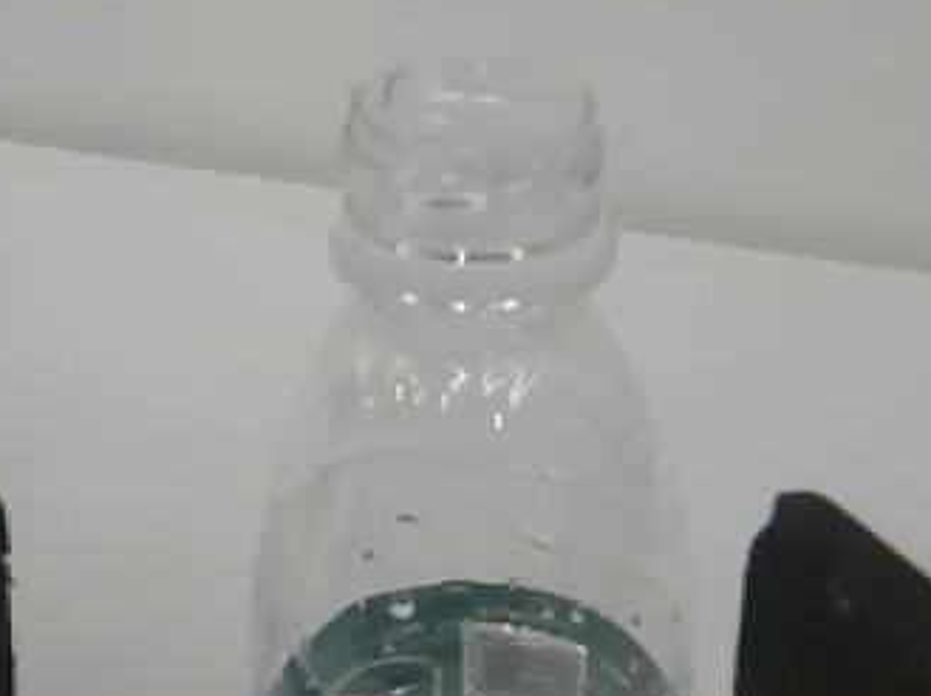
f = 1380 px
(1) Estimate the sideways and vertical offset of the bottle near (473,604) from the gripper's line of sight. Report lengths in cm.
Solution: 1.7 to the right; 5.9 down
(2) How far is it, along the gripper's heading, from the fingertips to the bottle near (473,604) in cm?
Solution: 6.6
